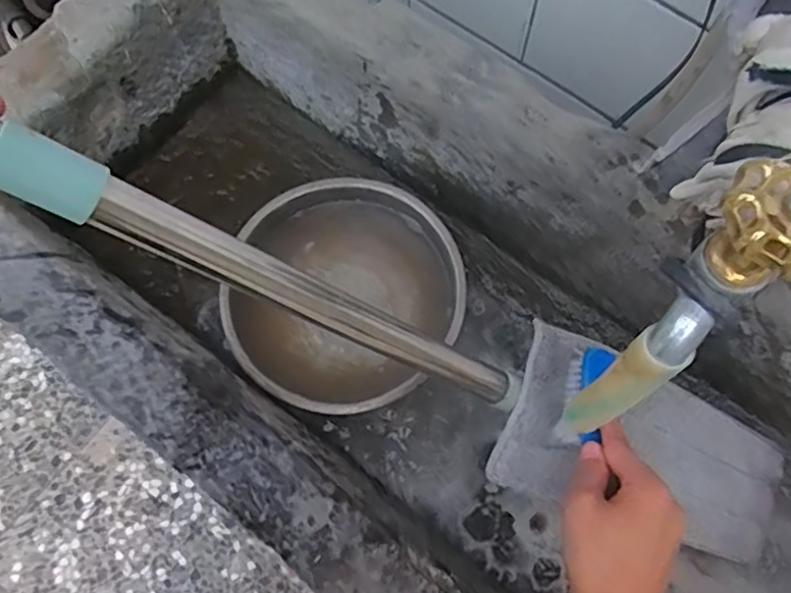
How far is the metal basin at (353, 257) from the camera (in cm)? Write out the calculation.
Edge pixels: (218, 295), (466, 295)
Actual size ~ 27.0 cm
Size in the image = 466 - 218 = 248 px
Focal length ~ 630 px
Depth = focal length * actual size / size in the image = 630 * 27.0 / 248 = 68.6 cm
